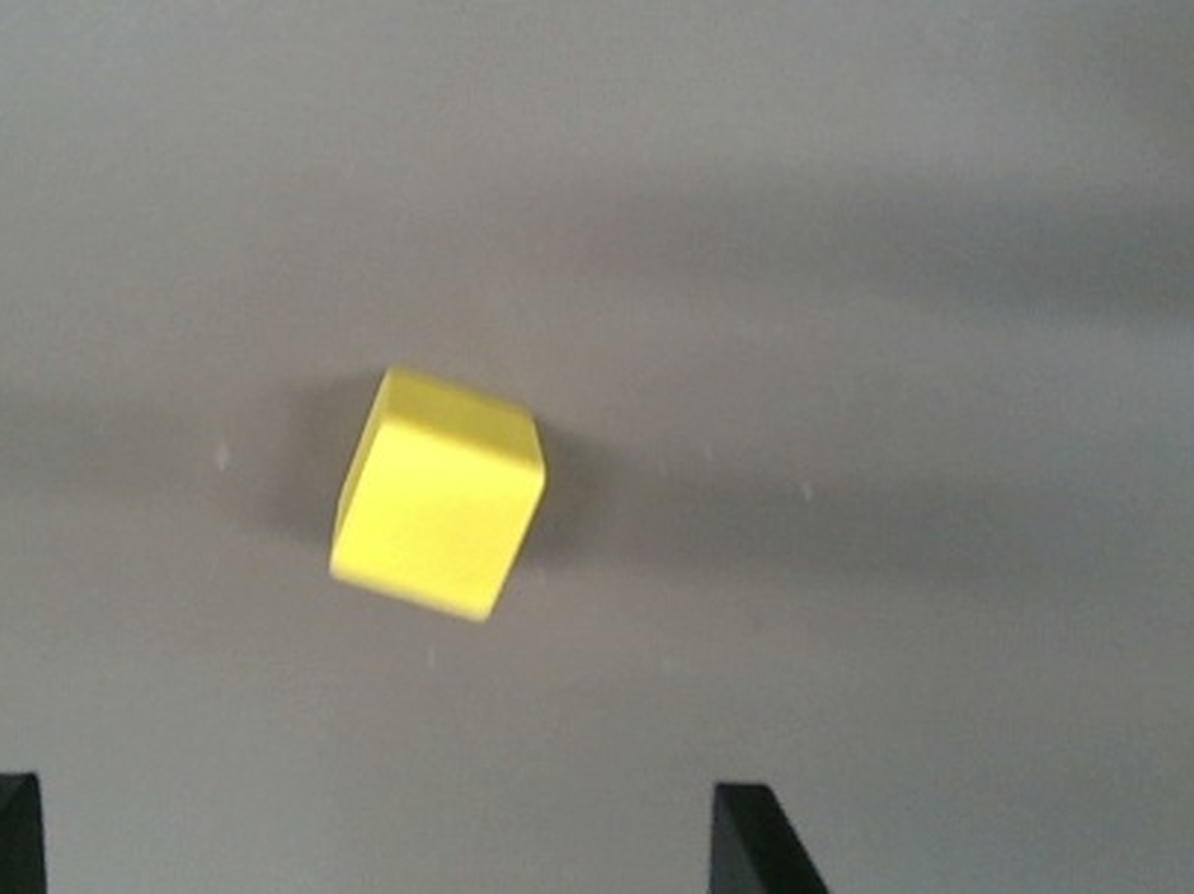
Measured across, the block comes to 5.4 centimeters.
